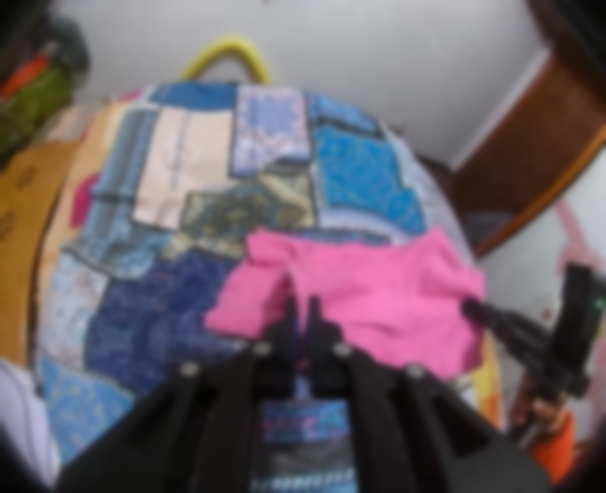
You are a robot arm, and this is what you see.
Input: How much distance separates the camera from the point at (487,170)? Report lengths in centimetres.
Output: 153.1 cm
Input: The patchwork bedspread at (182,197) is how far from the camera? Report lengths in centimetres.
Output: 35.6 cm
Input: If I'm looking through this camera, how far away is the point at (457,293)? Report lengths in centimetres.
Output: 19.1 cm
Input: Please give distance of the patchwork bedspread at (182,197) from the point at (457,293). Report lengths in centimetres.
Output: 41.6 cm
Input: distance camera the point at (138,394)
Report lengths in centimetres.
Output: 15.5 cm
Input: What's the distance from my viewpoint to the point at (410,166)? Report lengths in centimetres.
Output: 58.7 cm
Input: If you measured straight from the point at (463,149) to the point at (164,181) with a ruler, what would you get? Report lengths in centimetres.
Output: 244.4 cm
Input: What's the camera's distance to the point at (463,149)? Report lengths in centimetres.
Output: 176.3 cm
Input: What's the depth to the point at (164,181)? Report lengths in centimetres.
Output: 34.7 cm
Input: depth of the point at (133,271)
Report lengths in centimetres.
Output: 23.8 cm
